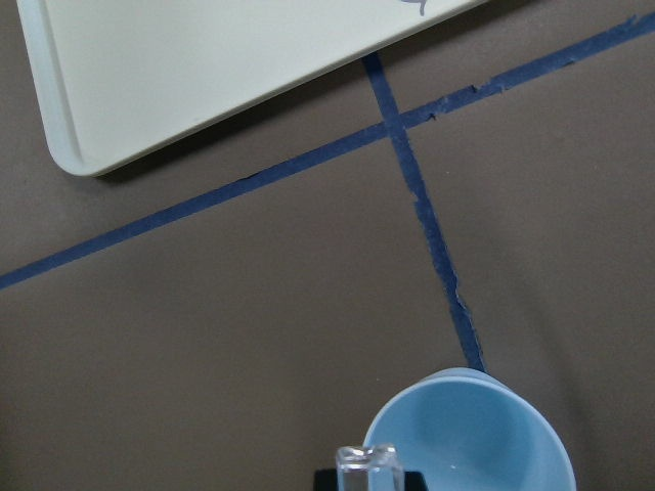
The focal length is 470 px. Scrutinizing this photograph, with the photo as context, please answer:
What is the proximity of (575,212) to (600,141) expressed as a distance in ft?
0.128

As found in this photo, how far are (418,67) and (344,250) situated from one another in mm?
115

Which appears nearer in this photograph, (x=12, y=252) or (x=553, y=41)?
(x=553, y=41)

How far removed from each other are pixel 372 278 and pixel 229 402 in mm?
117

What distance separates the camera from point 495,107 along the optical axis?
0.262 meters

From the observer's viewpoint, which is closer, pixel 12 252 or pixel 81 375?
pixel 81 375

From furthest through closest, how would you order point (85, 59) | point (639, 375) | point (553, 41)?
point (85, 59)
point (553, 41)
point (639, 375)

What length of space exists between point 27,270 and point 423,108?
0.296 meters

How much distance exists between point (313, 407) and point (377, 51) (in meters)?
0.214

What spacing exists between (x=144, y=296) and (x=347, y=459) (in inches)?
8.30

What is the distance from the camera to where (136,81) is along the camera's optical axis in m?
0.325

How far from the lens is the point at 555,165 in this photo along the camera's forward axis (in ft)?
0.825

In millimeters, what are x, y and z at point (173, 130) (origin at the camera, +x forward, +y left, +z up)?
(307, 101, 74)

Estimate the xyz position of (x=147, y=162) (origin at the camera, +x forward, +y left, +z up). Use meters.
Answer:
(0.319, 0.122, 0.055)

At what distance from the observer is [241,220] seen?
0.298 meters

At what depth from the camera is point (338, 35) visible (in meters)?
0.287

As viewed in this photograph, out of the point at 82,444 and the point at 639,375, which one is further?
the point at 82,444

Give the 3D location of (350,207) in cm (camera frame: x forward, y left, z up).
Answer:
(27.9, -1.3, 2.2)

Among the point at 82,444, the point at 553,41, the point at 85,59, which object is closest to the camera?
the point at 553,41

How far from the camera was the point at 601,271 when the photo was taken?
24.2cm

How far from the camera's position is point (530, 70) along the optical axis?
25.9cm

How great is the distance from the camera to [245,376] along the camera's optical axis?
11.38 inches

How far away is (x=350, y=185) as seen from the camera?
11.04 inches
